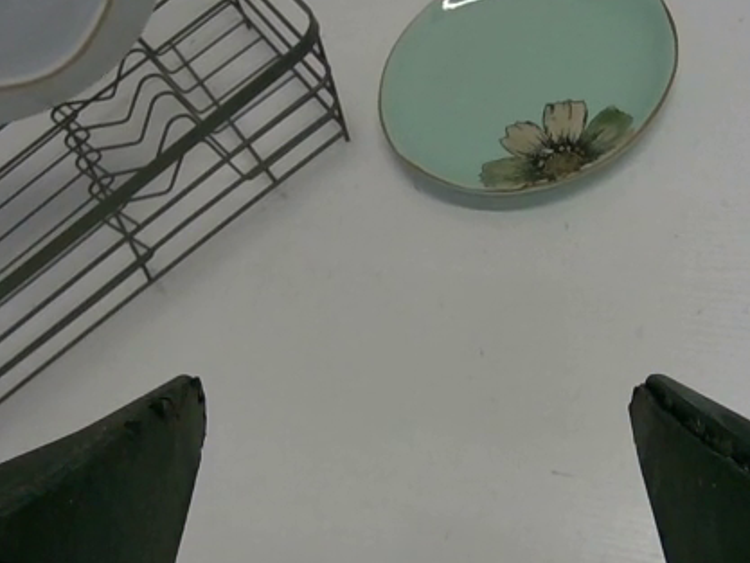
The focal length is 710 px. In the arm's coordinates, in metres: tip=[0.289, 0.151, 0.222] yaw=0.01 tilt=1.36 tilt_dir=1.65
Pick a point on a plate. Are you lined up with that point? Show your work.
Plate: pixel (531, 72)
Where the gripper would land if it went straight down: (573, 548)
Error right in the picture ~ 0.008 m (measured in the arm's xy plane; from this camera angle, the point appears left of the landing spot)
Error up in the picture ~ 0.302 m
Picture right, in the arm's axes = (cos(yaw), sin(yaw)) = (cos(0.01), sin(0.01)) = (1.000, 0.010)
Picture up, in the arm's axes = (-sin(yaw), cos(yaw)) = (-0.010, 1.000)
Move = error right * picture right + error up * picture up = 0.008 * (1.000, 0.010) + 0.302 * (-0.010, 1.000) = (0.005, 0.302) m
Target = tip + move = (0.289, 0.151) + (0.005, 0.302) = (0.294, 0.453) m
Distance to move = sqrt(0.005**2 + 0.302**2) = 0.302 m
Lined up (within 0.02 m)? 0.302 >= 0.02, so no
